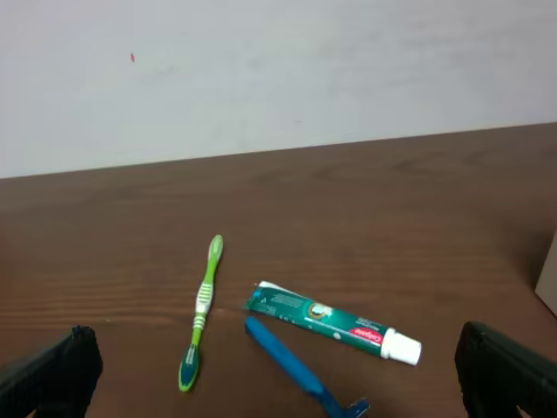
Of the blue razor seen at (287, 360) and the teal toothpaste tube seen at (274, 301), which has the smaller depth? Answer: the blue razor
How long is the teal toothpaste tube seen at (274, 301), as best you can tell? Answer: 139mm
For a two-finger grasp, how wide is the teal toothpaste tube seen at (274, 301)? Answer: 22mm
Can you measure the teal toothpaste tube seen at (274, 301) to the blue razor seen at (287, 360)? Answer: 62mm
